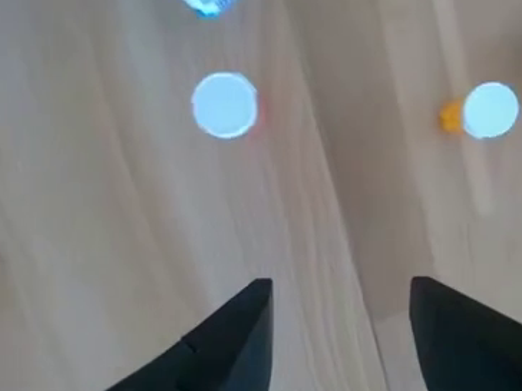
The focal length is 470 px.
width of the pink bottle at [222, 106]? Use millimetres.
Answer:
28 mm, roughly.
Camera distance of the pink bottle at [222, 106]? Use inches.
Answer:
7.6 in, roughly.
